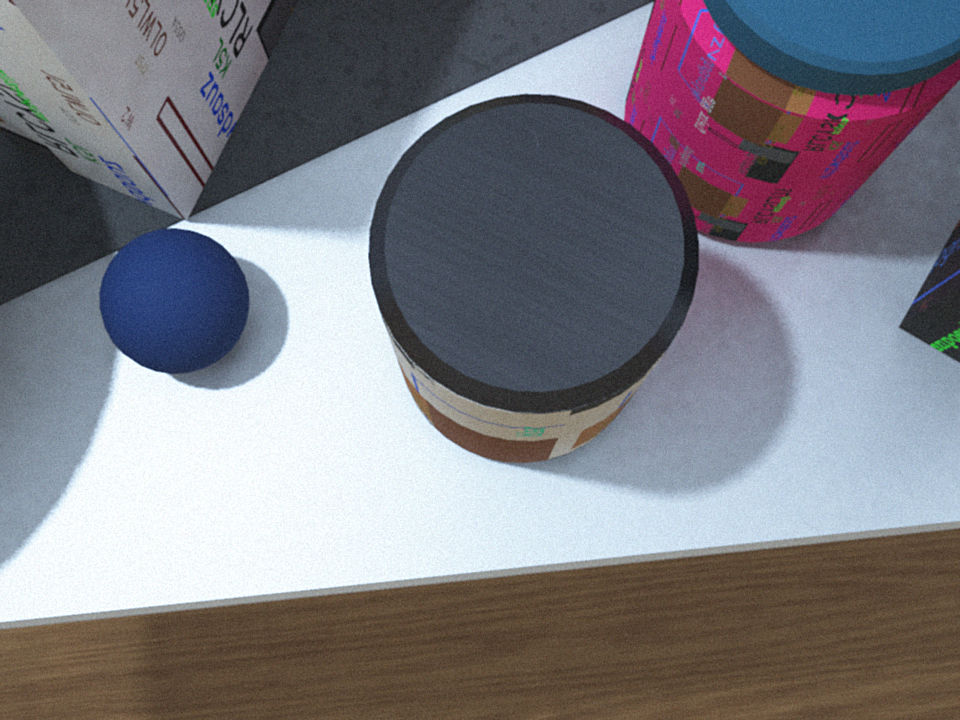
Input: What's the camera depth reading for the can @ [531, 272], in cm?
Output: 26.3 centimeters
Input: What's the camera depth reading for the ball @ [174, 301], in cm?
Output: 33.2 centimeters
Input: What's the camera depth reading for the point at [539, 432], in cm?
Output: 29.2 centimeters
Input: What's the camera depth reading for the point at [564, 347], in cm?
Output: 26.0 centimeters
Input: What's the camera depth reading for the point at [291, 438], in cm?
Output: 36.7 centimeters
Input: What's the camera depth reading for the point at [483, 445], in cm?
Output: 33.1 centimeters
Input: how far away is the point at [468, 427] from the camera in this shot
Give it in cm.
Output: 30.7 centimeters
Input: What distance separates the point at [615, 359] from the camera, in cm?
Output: 25.9 centimeters
